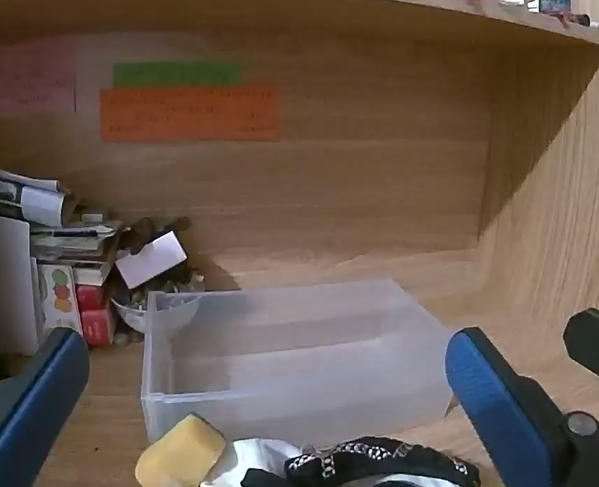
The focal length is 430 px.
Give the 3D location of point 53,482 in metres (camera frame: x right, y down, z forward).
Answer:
(-0.175, 0.181, 0.245)

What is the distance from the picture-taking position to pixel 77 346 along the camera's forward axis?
0.317 feet

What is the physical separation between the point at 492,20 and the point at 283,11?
18.2 centimetres

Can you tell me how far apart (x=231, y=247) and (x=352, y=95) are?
0.783 feet

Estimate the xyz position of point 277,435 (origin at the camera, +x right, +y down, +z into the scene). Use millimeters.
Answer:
(-14, 145, 304)

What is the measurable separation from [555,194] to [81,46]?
0.581m

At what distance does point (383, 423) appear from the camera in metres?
0.331

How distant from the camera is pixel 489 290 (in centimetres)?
60.0

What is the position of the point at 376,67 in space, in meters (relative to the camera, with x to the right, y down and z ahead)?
(0.099, -0.216, 0.500)

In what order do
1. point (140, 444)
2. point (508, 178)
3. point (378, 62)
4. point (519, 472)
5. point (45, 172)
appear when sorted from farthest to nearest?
point (508, 178)
point (378, 62)
point (45, 172)
point (140, 444)
point (519, 472)

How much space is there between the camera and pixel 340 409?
309 millimetres

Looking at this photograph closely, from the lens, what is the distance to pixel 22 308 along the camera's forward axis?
349 millimetres

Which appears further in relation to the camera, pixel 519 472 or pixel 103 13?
pixel 103 13

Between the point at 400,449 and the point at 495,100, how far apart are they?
19.77 inches

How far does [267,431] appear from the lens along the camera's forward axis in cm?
29.9

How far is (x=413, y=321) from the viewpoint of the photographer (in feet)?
1.346

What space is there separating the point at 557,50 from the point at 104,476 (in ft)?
2.048

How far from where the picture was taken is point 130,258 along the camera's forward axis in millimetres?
423

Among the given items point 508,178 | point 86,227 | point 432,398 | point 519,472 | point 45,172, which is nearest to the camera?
point 519,472

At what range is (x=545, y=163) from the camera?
1.543 feet

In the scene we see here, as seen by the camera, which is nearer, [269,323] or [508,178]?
[269,323]

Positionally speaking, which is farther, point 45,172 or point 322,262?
point 322,262

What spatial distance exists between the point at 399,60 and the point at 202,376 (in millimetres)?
435
